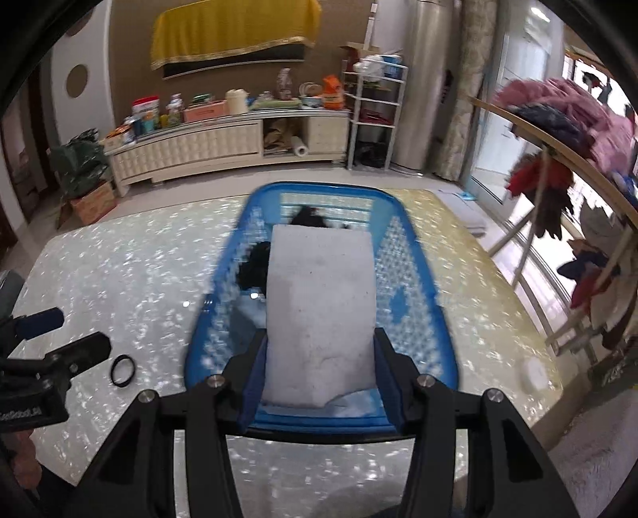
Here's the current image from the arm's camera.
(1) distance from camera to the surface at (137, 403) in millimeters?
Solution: Maybe 54 millimeters.
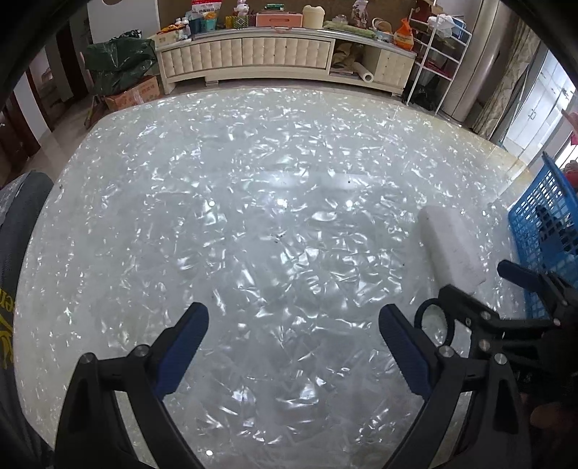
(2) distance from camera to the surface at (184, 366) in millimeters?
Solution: Maybe 76 millimeters.
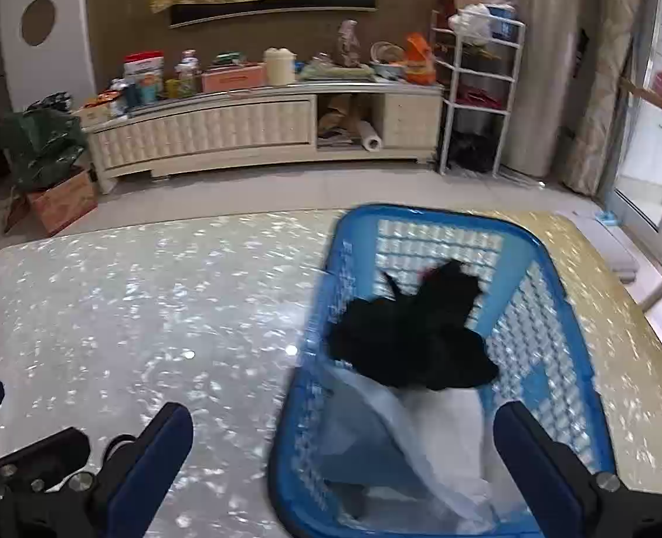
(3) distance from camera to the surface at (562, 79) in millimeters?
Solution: Maybe 1328 millimeters.
